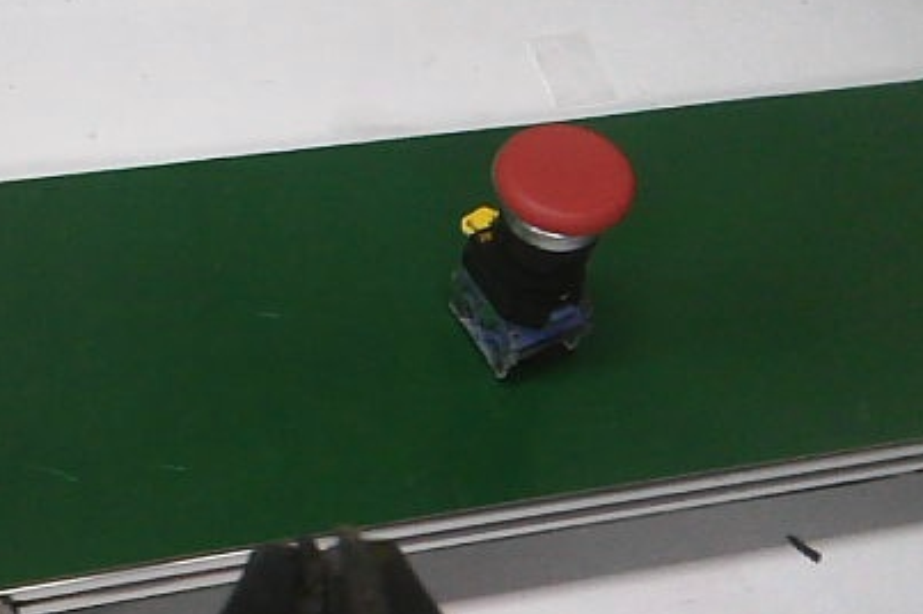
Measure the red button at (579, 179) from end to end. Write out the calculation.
Real size ≈ 3.5 cm
Edges: (495, 179), (633, 179)
Apparent size = 633 - 495 = 138 px
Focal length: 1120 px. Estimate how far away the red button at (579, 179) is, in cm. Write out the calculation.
Distance = focal length * real size / apparent size = 1120 * 3.5 / 138 = 28.4 cm
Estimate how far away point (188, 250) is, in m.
0.373
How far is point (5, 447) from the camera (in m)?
0.329
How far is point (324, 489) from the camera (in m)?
0.327
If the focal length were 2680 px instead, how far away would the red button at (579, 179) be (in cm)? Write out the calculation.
Distance = focal length * real size / apparent size = 2680 * 3.5 / 138 = 68.0 cm
